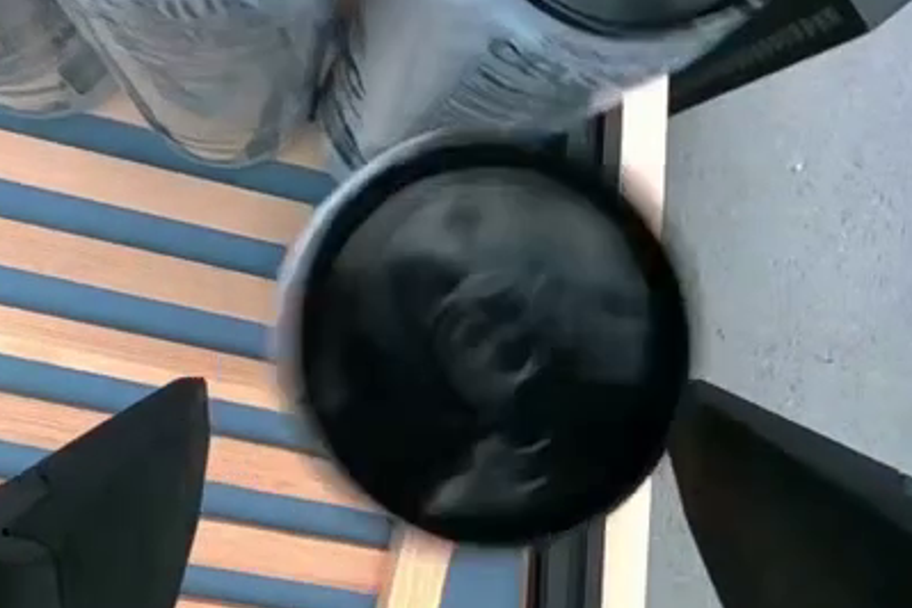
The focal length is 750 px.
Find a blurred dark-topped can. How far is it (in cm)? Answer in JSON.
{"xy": [483, 339], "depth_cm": 9.5}
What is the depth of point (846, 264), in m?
1.189
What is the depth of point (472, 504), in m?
0.095
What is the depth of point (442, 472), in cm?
9.4
